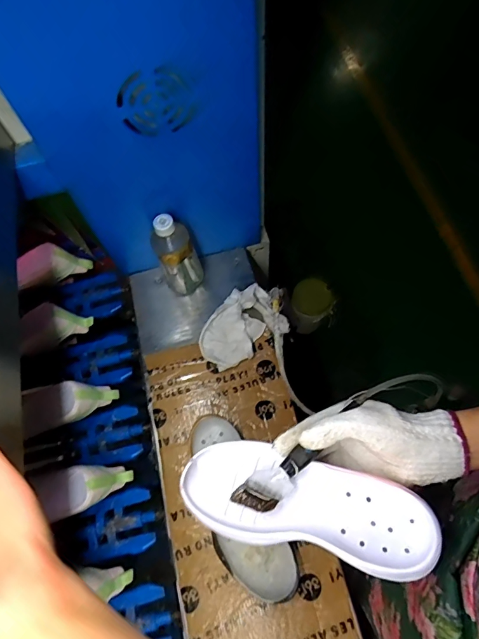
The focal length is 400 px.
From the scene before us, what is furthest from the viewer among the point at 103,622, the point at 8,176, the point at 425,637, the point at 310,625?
the point at 310,625

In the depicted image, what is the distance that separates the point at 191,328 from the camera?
0.742m

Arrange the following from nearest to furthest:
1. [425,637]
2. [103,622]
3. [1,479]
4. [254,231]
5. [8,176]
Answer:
1. [103,622]
2. [1,479]
3. [425,637]
4. [8,176]
5. [254,231]

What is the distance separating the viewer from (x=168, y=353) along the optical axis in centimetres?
71.0

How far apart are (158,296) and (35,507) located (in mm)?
532

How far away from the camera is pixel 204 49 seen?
0.443m

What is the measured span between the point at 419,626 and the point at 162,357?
1.642 ft

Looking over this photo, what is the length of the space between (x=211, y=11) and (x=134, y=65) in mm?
112

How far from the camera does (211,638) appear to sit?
548 mm

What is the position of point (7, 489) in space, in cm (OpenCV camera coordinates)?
(-15.1, 11.0, 26.2)

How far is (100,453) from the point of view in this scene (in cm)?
68.4

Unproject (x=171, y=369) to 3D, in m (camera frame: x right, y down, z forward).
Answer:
(-0.118, 0.086, 0.698)

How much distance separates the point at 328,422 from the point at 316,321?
1.449ft

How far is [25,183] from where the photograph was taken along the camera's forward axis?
515 millimetres

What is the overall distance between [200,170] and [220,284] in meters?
0.222

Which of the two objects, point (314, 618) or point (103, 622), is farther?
point (314, 618)

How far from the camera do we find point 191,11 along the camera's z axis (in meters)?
0.412

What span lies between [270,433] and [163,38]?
0.552m

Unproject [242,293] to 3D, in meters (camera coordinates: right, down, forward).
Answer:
(0.005, -0.047, 0.725)

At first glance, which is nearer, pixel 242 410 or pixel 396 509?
pixel 396 509

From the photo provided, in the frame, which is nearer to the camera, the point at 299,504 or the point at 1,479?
the point at 1,479

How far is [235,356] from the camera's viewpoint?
0.687 meters

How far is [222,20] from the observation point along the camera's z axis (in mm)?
411
